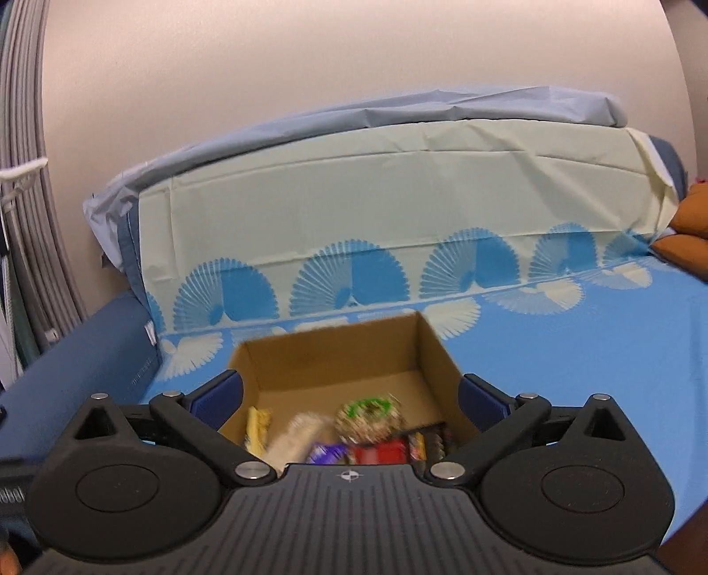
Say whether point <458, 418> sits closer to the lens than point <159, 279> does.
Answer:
yes
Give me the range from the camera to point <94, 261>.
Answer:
Point <94, 261> lies at roughly 874 mm from the camera.
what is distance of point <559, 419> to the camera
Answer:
Measured from the camera, point <559, 419> is 75 mm away.
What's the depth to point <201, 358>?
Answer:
Seen from the camera, point <201, 358> lies at a depth of 704 mm.
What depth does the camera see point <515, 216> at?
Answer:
As far as I can tell, point <515, 216> is 741 mm from the camera.
